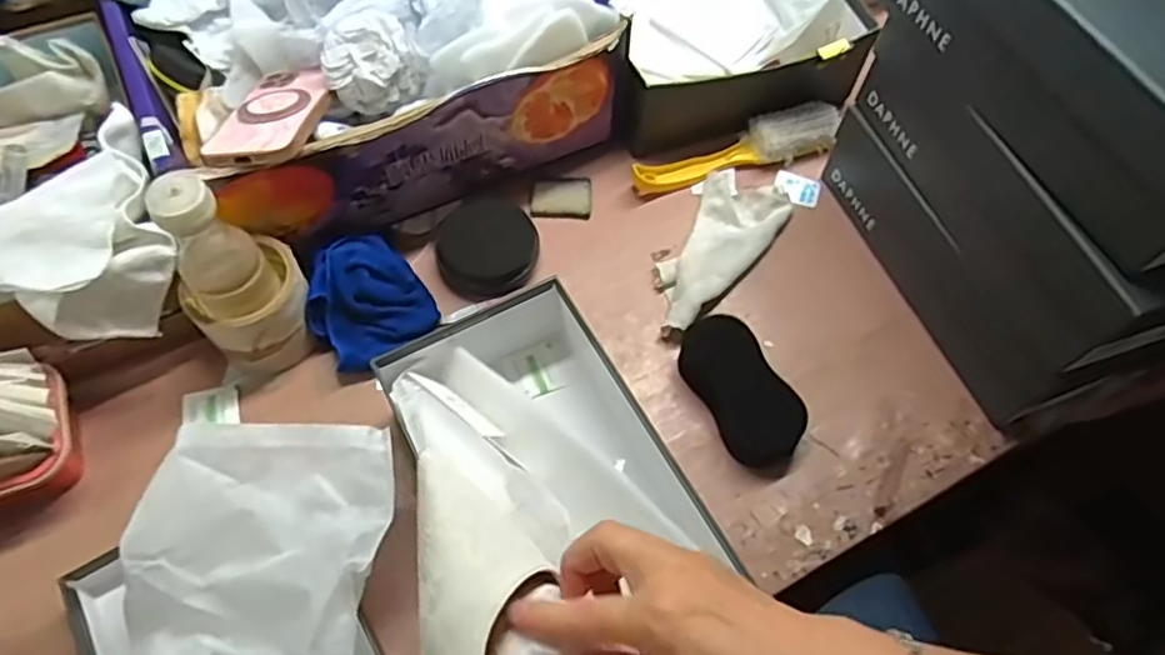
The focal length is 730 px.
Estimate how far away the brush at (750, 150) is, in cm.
73.2
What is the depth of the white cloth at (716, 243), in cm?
68.5
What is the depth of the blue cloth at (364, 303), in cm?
62.6
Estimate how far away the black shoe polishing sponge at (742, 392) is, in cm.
60.9
